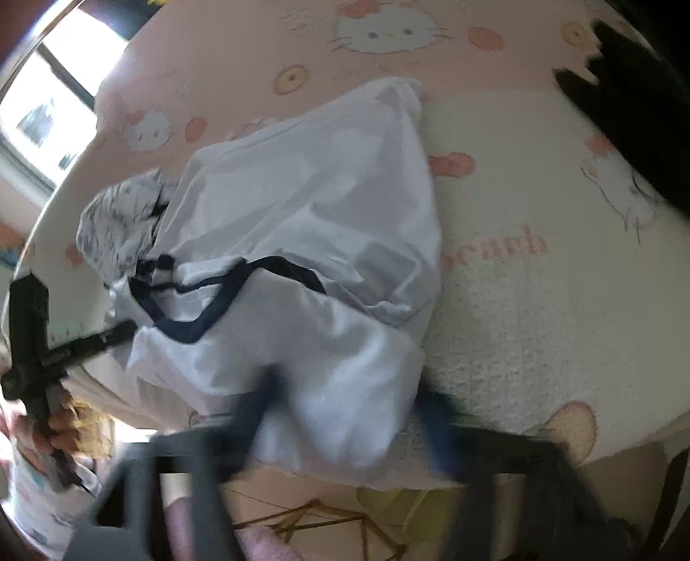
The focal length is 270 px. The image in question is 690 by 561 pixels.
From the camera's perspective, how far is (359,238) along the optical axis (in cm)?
17.1

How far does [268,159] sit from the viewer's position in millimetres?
272

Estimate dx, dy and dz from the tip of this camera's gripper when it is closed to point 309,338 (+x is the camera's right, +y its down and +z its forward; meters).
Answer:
(-0.015, -0.018, -0.021)

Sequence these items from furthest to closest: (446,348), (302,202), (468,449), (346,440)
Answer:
(302,202), (446,348), (346,440), (468,449)

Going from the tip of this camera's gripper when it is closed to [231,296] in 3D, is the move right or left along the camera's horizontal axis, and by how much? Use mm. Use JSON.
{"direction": "left", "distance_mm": 48}

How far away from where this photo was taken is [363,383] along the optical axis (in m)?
0.099

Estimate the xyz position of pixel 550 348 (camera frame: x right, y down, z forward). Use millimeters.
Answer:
(122, 33, 118)

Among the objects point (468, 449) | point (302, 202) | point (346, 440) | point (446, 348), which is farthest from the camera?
point (302, 202)

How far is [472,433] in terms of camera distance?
6.7 cm

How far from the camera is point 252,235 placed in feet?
0.753

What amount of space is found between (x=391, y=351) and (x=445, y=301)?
69mm

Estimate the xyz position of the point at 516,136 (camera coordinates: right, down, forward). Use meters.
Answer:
(0.162, -0.146, 0.177)

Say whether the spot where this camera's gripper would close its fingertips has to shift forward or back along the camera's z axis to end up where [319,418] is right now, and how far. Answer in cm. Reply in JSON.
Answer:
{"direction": "back", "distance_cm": 2.8}

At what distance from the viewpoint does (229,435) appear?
0.069m

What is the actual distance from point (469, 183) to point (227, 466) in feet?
0.734

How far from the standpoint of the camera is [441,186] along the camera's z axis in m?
0.187

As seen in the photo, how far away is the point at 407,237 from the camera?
0.172 meters

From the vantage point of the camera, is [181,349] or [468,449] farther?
[181,349]

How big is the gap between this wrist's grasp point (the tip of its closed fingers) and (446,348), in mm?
61

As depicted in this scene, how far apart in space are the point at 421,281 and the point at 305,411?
0.326ft

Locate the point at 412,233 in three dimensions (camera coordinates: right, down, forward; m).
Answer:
(0.047, -0.040, 0.172)

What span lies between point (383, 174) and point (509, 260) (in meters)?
0.121

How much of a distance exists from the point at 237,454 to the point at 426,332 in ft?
0.399

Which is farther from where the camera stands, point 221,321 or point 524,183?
point 524,183

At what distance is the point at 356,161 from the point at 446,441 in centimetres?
22.1

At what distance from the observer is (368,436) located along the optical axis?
0.096 m
